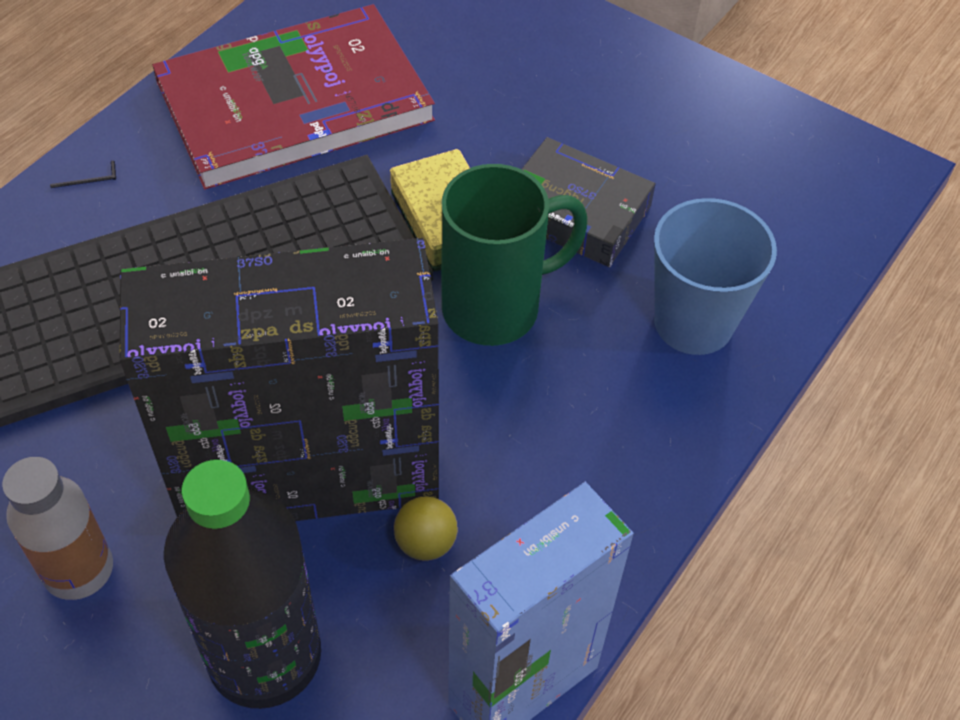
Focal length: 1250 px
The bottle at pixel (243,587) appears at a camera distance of 62 centimetres.
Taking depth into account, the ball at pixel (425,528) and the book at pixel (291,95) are 42 centimetres apart.
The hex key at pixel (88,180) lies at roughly 97 centimetres from the camera.
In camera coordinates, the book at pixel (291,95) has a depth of 101 centimetres.
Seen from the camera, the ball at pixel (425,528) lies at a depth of 77 centimetres.
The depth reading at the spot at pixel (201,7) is 207 centimetres.
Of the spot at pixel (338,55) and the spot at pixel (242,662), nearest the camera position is the spot at pixel (242,662).
